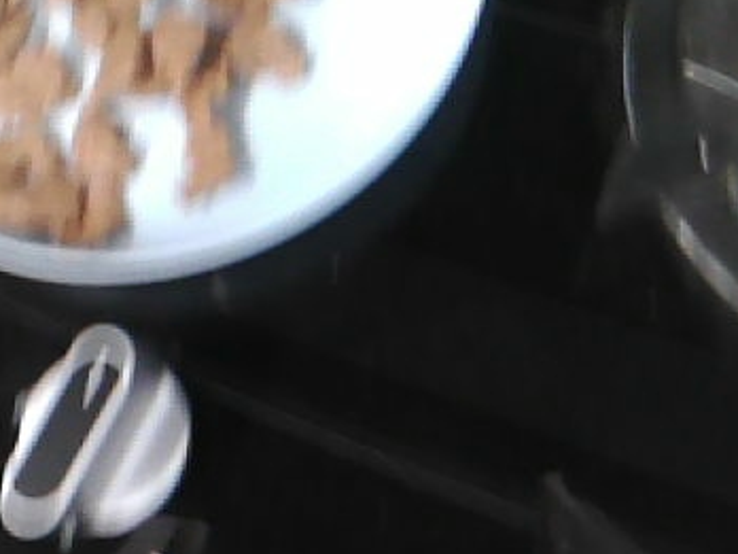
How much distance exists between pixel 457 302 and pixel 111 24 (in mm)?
122

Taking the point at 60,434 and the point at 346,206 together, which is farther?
the point at 346,206

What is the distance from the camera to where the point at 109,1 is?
0.290 metres

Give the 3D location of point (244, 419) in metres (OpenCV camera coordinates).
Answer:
(-0.031, 0.036, 0.263)

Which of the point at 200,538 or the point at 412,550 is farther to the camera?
the point at 412,550

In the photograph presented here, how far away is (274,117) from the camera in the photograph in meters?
0.277

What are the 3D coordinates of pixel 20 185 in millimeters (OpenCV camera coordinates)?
(-90, -24, 270)

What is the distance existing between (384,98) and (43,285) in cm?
10.3

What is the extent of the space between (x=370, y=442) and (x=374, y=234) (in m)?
0.054

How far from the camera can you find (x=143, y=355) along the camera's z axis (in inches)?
9.36

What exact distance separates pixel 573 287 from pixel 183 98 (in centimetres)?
11.4

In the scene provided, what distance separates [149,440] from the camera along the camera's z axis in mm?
239

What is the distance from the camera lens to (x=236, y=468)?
26.0cm

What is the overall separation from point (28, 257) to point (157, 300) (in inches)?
1.47

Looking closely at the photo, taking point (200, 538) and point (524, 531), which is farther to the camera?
point (524, 531)

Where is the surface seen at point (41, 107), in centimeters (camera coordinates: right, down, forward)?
(-8.8, -4.6, 28.1)

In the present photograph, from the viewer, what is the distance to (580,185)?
0.884ft

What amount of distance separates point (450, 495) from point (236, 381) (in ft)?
0.201

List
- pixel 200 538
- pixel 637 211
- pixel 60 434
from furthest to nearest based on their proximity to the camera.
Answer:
1. pixel 637 211
2. pixel 60 434
3. pixel 200 538

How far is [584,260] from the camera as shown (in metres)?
0.264

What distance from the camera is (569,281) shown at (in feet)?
0.863

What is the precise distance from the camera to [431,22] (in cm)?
26.8

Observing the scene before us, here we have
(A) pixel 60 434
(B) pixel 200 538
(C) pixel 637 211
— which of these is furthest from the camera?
(C) pixel 637 211
